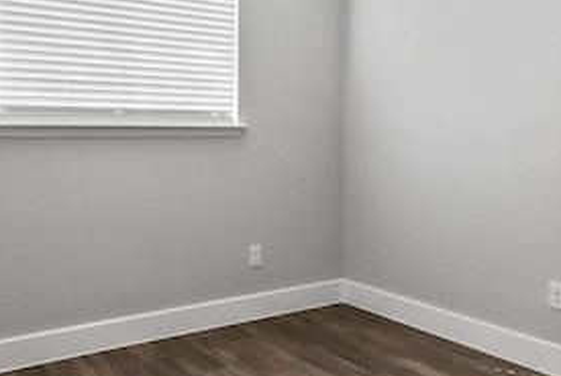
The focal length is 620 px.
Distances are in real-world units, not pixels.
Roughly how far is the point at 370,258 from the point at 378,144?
724 millimetres

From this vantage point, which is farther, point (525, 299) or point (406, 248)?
point (406, 248)

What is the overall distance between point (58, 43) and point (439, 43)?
6.71 feet

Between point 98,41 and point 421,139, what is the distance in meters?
1.87

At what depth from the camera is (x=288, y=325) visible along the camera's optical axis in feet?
12.1

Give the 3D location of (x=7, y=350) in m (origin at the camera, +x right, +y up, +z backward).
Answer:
(-1.28, -0.75, -2.97)

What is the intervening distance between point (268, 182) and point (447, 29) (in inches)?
54.1

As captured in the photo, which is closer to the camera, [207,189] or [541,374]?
[541,374]

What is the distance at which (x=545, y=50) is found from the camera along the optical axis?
2.90 meters

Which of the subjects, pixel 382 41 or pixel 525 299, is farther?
pixel 382 41

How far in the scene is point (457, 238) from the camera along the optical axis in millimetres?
3393

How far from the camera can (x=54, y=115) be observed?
3.03m

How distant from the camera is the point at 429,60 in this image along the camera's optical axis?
3475mm

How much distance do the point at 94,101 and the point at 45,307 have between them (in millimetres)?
1043

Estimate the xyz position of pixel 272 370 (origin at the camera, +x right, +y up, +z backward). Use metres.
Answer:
(-0.04, -0.85, -3.02)

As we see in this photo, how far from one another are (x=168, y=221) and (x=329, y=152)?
1202 millimetres

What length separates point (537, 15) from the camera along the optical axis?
9.56 ft

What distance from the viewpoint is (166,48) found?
11.0 feet

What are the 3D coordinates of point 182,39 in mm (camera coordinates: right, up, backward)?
(-553, 838, -3398)

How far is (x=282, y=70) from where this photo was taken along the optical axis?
3799mm

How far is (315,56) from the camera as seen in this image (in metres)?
3.94
